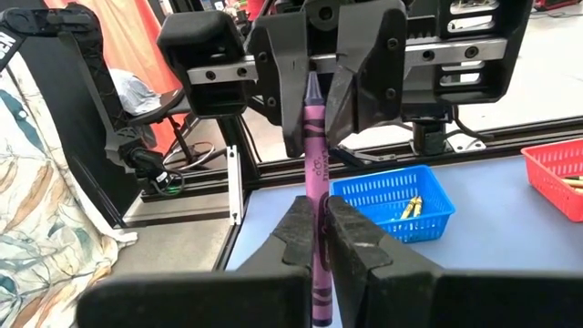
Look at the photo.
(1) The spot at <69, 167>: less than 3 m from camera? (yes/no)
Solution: yes
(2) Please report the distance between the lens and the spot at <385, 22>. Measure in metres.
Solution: Looks like 0.136 m.
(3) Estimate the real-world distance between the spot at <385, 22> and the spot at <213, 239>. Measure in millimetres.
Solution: Just about 1768 mm.
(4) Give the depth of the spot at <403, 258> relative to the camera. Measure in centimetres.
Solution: The spot at <403, 258> sits about 6.3 cm away.
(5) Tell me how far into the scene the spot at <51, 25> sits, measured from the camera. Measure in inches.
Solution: 19.0 in or so.
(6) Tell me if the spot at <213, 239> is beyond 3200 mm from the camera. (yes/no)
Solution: no
